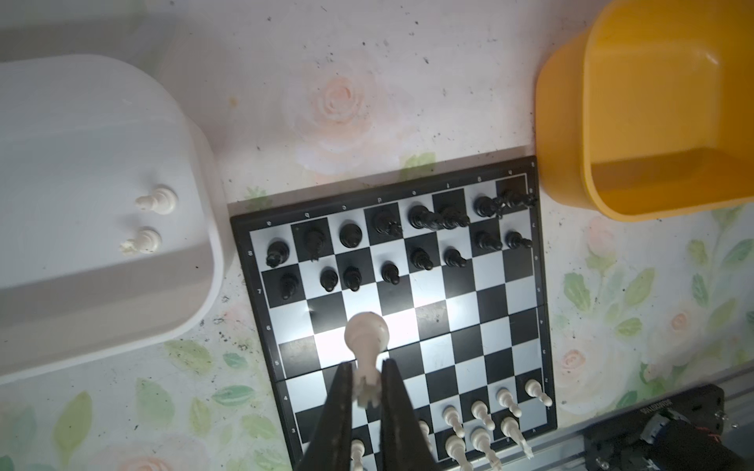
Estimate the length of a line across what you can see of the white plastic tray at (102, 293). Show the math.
Real size ≈ 16.4 cm
Opposite edges: (117, 61), (117, 352)
Apparent size = 352 - 61 = 291 px
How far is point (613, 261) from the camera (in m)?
0.300
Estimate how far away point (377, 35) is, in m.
0.233
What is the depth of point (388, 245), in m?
0.239
